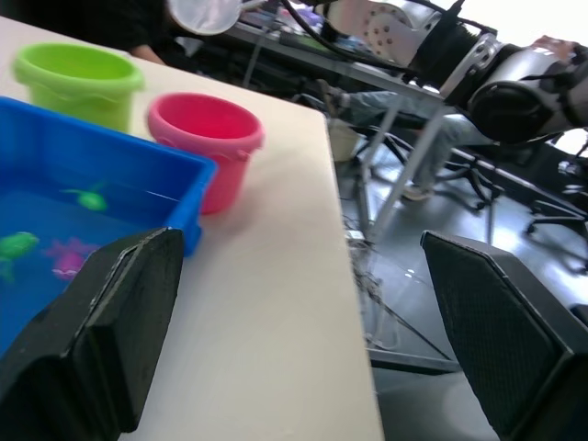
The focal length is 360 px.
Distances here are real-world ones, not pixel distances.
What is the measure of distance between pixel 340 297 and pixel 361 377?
2.90 inches

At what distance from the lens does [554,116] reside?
289 millimetres

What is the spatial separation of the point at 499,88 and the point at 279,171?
0.247m

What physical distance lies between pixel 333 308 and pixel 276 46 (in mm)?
959

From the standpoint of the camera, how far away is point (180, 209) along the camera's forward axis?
0.226 meters

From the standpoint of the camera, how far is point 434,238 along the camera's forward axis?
92 millimetres

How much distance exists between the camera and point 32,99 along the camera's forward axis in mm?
323

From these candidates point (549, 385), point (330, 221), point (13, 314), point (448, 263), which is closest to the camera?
point (549, 385)

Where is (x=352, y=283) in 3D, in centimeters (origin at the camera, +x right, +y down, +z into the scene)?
(5.2, 5.5, 32.3)

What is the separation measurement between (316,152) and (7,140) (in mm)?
352

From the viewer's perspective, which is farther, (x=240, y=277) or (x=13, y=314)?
(x=240, y=277)

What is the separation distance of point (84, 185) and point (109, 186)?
22 millimetres

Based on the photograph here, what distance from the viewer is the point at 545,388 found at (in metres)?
0.056

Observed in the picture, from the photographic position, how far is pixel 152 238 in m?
0.077

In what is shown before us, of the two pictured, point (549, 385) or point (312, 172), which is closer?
point (549, 385)

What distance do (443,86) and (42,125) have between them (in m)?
0.346

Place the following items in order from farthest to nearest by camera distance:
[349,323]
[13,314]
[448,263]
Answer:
[349,323] → [13,314] → [448,263]

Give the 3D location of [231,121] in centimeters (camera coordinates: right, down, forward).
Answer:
(-6.6, -10.3, 36.8)

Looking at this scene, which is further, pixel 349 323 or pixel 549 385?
pixel 349 323

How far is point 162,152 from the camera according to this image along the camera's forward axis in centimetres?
28.1

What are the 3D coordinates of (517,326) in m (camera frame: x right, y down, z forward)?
(0.038, 0.018, 0.061)

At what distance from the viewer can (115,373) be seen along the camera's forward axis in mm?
58

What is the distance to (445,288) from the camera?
85 millimetres
